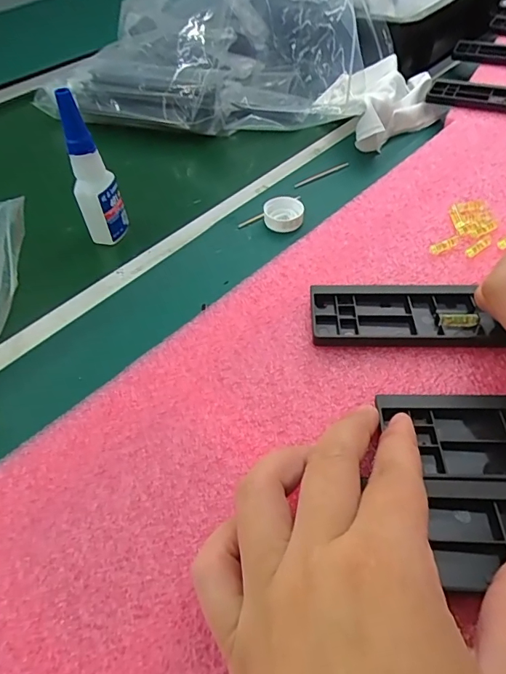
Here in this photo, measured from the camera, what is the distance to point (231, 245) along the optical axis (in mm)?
346

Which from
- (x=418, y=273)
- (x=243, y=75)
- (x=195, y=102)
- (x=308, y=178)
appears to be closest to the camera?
(x=418, y=273)

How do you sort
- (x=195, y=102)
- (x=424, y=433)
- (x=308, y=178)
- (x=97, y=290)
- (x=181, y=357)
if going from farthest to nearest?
(x=195, y=102), (x=308, y=178), (x=97, y=290), (x=181, y=357), (x=424, y=433)

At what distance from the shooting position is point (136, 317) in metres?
0.298

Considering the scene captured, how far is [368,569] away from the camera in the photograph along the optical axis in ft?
0.408

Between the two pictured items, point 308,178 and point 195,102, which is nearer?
point 308,178

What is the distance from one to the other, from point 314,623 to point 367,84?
1.607 ft

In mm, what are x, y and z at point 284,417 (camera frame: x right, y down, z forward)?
(15, 40, 223)

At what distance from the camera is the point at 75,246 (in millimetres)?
384

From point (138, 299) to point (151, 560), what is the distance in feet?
0.561

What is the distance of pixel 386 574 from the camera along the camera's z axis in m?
0.123

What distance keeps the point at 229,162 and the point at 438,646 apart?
48.9 centimetres

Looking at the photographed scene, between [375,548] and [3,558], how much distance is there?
15.0 centimetres

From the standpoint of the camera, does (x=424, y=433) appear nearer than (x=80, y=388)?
Yes

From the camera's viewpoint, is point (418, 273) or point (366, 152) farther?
point (366, 152)

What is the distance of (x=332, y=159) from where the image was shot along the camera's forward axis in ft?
1.355

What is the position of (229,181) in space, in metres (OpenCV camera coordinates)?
(-0.028, -0.184, 0.542)

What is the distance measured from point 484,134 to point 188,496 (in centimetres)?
39.0

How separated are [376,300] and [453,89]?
307 mm

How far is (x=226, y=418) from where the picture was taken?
0.734 feet

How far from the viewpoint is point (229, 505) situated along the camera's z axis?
0.641ft

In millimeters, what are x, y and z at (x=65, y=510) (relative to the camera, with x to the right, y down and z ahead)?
(-81, 75, 198)

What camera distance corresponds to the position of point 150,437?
0.719 ft
